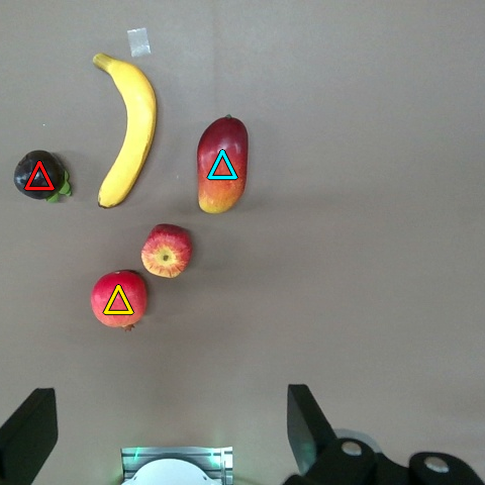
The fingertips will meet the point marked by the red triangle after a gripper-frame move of 191mm left, 123mm up and 339mm forward.
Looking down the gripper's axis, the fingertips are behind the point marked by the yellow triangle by 362mm.
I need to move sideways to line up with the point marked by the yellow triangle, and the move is 99mm left.
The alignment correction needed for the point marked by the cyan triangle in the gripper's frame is 38mm right and 134mm up.
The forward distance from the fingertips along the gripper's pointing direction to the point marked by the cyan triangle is 320mm.
